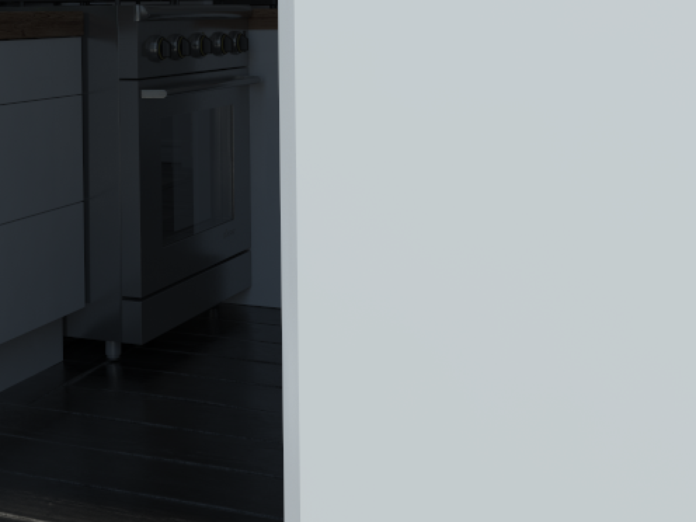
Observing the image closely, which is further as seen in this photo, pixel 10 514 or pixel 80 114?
pixel 80 114

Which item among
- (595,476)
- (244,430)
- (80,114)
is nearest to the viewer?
(595,476)

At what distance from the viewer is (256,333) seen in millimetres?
3436

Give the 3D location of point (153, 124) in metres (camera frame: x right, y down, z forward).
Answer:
(-0.48, -0.33, 3.04)

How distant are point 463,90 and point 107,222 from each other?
269 cm

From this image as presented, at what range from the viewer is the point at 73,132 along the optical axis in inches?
117

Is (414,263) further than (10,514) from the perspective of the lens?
No

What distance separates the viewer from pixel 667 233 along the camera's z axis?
42 centimetres

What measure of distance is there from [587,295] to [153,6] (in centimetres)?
267

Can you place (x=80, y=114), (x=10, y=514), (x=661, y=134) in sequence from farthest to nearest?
1. (x=80, y=114)
2. (x=10, y=514)
3. (x=661, y=134)

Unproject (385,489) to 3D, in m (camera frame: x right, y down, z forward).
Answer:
(0.01, 0.08, 0.47)

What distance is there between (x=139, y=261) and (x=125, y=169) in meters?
0.23

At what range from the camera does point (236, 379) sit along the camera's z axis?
302 centimetres

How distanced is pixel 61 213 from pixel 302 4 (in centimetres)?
259

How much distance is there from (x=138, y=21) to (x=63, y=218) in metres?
0.51

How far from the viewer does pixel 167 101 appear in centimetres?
311

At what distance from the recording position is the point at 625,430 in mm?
434

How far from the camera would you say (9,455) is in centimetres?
250

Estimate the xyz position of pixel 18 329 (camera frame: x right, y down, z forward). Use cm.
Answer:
(-74, 16, 281)

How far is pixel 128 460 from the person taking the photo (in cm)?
249

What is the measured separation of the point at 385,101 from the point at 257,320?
3.16m

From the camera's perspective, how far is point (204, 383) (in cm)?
298
